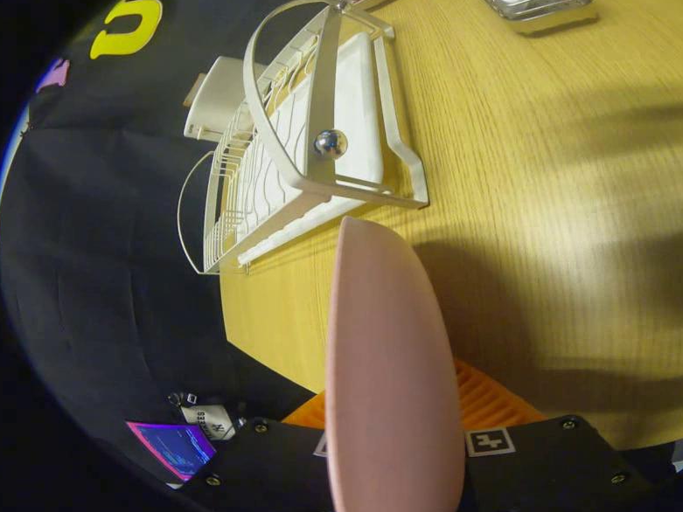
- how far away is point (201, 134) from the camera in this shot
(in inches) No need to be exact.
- 19 inches.
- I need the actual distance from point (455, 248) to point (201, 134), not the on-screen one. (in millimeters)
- 566 millimeters.
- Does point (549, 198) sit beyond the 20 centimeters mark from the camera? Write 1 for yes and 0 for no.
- 0
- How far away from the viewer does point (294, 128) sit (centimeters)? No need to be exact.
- 34 centimeters.
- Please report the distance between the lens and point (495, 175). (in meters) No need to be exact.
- 0.14 meters.
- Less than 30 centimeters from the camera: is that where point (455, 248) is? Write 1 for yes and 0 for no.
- 1
